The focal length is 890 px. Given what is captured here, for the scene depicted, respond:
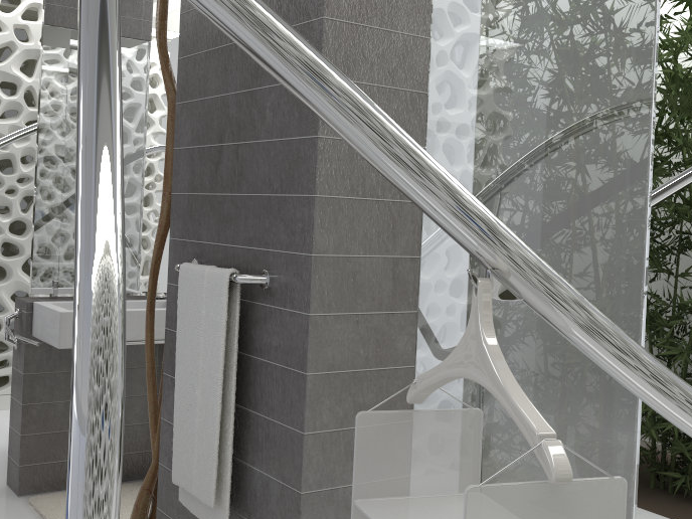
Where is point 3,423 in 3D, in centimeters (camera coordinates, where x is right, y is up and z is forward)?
(-197, -94, 521)

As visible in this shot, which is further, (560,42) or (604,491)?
(560,42)

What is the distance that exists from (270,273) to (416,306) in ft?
1.20

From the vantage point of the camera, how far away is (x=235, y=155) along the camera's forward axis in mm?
2313

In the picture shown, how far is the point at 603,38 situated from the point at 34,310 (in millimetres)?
2641

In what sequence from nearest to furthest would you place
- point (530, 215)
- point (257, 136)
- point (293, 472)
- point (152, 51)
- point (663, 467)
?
point (293, 472)
point (257, 136)
point (530, 215)
point (152, 51)
point (663, 467)

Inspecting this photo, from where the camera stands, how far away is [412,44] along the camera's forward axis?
212 centimetres

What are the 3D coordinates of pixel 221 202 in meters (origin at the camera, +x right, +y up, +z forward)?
(-0.33, 0.15, 2.37)

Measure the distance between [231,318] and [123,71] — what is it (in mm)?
2379

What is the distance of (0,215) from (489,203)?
470cm

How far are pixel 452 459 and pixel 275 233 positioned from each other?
3.06 ft

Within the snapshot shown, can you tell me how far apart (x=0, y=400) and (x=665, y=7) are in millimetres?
5288

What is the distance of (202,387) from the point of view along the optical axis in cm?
225

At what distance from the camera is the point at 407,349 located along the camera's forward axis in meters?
2.17

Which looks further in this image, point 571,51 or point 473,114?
point 571,51

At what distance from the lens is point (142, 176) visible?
169 inches

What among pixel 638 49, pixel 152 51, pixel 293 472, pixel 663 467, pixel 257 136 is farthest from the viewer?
pixel 663 467

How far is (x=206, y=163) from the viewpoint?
8.06ft

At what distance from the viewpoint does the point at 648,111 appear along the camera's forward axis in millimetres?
2635

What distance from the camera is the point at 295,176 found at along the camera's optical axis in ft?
6.78

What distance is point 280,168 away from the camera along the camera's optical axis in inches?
83.6

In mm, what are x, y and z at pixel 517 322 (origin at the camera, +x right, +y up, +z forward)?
(457, -167, 2379)

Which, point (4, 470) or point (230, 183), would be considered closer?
point (230, 183)
